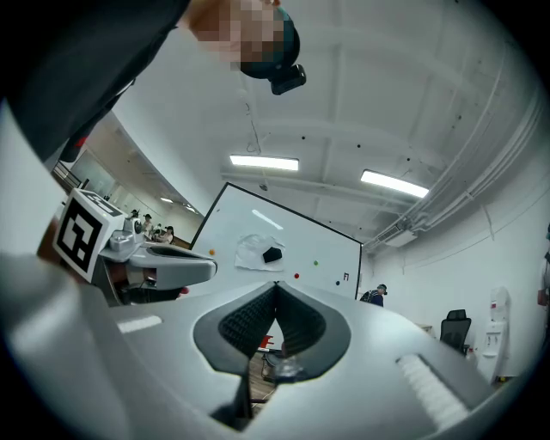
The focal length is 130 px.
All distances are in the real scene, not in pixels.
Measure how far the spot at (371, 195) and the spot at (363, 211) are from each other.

Around 2.3 feet

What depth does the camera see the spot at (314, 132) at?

Around 7.1 feet

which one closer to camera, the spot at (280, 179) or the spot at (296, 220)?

The spot at (296, 220)

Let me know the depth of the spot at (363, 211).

Around 10.7 feet

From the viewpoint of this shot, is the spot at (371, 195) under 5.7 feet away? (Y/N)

N

